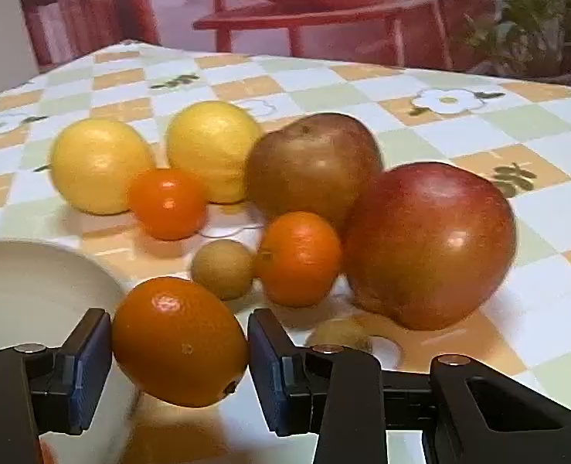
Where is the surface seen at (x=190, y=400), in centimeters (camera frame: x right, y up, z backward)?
(-2.3, -4.3, -14.2)

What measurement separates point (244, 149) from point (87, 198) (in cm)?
9.1

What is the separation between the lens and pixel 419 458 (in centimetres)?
16.7

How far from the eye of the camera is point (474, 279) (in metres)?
0.193

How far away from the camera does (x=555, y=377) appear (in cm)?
19.1

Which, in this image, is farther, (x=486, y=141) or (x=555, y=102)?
(x=555, y=102)

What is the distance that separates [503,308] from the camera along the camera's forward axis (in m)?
0.226

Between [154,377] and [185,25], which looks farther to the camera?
[185,25]

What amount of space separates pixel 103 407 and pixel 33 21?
82.7 centimetres

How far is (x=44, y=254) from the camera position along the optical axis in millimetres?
246

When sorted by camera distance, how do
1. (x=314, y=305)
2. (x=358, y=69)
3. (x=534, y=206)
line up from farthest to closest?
1. (x=358, y=69)
2. (x=534, y=206)
3. (x=314, y=305)

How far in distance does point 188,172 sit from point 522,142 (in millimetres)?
213

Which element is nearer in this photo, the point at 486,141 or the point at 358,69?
the point at 486,141

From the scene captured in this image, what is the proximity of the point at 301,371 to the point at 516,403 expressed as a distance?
4.0cm

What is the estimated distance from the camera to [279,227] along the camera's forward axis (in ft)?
0.762

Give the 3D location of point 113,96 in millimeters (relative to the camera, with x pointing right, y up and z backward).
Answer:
(-158, 126, -507)

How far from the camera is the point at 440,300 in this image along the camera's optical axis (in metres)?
0.197

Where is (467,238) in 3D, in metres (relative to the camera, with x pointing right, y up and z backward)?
(0.062, -0.003, -0.190)

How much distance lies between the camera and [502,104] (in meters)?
0.404

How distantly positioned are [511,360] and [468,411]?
0.454ft

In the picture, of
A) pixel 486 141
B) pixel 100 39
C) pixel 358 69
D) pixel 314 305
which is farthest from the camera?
pixel 100 39

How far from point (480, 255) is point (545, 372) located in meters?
0.052

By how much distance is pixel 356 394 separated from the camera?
0.086m
